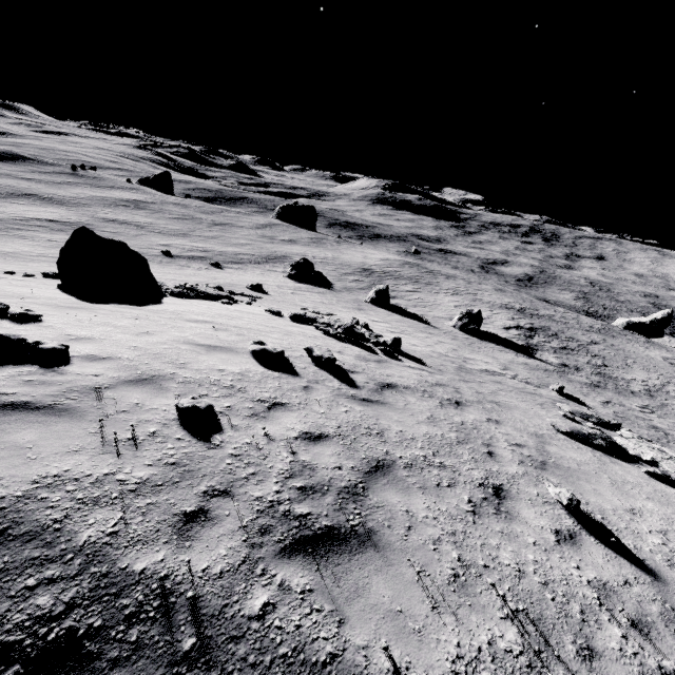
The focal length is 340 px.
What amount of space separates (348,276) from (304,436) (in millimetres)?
41359

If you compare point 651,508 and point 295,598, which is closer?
point 295,598

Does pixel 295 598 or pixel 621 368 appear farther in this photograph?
pixel 621 368

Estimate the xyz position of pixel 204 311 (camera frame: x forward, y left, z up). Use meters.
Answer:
(12.39, 4.90, 0.95)

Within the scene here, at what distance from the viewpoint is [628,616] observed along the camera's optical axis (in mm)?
3982

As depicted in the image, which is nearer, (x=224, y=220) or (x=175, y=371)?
(x=175, y=371)

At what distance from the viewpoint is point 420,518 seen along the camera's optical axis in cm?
448

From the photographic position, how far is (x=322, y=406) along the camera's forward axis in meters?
6.75

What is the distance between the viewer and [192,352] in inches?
295

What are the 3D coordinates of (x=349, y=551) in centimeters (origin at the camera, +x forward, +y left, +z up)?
(363, -13, -230)

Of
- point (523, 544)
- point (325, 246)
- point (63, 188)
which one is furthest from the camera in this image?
point (63, 188)

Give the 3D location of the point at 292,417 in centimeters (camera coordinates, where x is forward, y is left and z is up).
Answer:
(596, 79, -141)

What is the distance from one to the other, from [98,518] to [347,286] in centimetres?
3839

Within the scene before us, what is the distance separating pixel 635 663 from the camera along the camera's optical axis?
3426 millimetres

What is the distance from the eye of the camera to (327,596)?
3.09m

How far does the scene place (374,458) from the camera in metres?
5.50

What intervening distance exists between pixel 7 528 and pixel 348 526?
316 centimetres

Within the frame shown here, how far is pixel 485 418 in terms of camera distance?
9.20 m

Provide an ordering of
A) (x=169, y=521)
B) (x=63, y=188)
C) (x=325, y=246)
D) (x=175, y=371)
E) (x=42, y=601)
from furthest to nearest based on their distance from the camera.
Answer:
(x=63, y=188) > (x=325, y=246) > (x=175, y=371) > (x=169, y=521) > (x=42, y=601)

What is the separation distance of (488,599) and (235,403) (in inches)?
172

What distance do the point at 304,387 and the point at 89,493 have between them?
4484mm

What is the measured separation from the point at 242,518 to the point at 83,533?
1.38 meters

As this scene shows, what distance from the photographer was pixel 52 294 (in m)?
10.4
